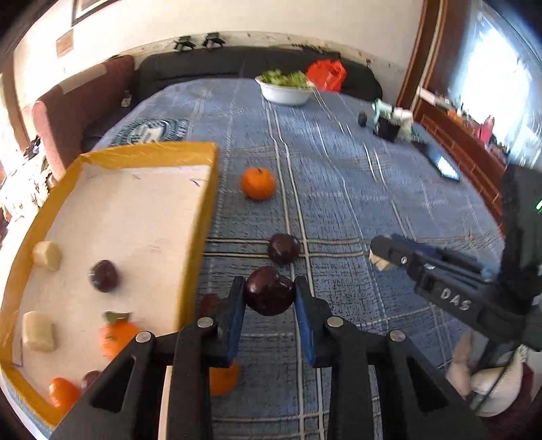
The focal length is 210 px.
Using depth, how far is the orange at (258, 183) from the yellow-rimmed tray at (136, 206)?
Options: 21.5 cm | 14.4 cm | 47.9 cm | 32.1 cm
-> 14.4 cm
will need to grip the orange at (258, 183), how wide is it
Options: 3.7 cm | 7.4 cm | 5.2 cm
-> 3.7 cm
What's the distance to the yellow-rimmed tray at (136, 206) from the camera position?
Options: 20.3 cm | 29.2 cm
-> 20.3 cm
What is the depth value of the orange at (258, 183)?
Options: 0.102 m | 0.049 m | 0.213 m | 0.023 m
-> 0.213 m
